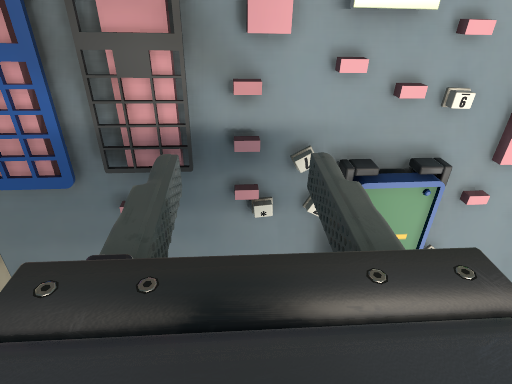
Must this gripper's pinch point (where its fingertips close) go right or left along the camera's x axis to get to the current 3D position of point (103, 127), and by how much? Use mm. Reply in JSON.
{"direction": "left", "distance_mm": 79}

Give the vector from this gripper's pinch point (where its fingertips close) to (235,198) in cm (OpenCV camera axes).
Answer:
(-0.8, 1.5, 5.0)

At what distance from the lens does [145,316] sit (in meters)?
0.06

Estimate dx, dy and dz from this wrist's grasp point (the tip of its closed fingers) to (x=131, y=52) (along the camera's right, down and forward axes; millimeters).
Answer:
(-56, -59, -2)

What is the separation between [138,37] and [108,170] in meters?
0.08

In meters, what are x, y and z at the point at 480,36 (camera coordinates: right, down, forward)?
(0.126, -0.088, 0.183)

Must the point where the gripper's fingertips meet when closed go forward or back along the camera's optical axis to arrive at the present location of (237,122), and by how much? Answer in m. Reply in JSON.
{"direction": "forward", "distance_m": 0.032}

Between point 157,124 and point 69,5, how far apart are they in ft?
0.21

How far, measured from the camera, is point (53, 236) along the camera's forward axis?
224mm

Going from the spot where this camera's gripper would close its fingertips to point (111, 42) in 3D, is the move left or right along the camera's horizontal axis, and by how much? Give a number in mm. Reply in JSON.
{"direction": "left", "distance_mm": 65}

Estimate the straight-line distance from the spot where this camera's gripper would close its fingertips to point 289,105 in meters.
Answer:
0.06

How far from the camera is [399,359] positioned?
5.6 cm

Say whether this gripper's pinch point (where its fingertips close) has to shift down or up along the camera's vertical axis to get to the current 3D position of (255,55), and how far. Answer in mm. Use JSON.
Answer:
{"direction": "up", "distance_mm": 64}

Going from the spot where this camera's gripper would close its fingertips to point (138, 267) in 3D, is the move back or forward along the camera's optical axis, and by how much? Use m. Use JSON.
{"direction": "back", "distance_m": 0.090}

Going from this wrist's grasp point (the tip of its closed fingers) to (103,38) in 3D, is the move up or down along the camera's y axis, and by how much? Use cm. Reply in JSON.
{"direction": "up", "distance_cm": 6.4}

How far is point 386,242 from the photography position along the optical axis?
10.2 centimetres

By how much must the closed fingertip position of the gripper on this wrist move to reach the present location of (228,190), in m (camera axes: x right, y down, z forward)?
(-0.013, 0.009, 0.055)

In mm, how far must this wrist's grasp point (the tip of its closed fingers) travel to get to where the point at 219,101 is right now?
51

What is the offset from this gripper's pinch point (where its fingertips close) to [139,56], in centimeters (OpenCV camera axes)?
(-5.3, -5.7, -0.1)

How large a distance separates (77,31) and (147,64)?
34 millimetres
